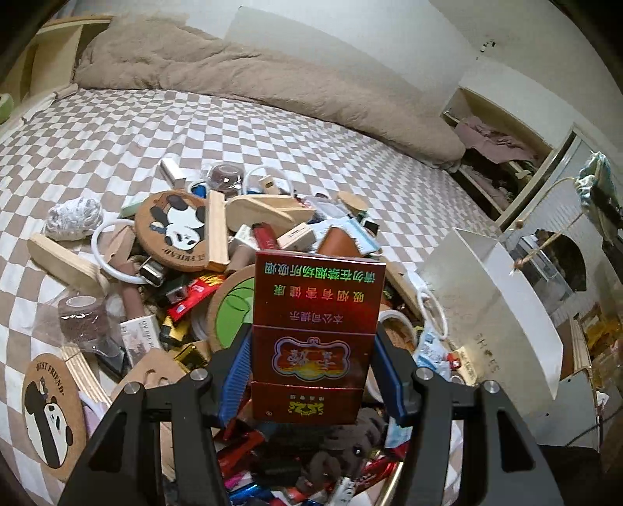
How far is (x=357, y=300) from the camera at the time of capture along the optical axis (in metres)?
0.10

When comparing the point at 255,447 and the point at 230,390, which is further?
the point at 255,447

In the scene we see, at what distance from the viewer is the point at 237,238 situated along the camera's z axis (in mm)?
211

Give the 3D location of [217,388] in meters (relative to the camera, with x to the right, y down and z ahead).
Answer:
(-0.032, 0.042, 0.071)

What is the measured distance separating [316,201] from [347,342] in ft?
0.90

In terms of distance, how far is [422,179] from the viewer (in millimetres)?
842

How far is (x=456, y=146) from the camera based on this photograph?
3.406 ft

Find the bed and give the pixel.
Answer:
[117, 129]

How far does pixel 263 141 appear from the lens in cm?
47.6

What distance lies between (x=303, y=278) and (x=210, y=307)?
3.92 inches

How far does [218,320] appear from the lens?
0.534 ft

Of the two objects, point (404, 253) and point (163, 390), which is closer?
point (163, 390)

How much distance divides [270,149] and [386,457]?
54.3 centimetres

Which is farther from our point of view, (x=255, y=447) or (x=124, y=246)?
(x=124, y=246)

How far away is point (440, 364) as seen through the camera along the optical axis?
0.21m

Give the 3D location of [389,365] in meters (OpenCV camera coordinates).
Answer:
(0.031, 0.038, 0.083)

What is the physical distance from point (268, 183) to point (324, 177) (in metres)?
0.20

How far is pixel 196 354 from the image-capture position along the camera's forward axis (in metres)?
0.16
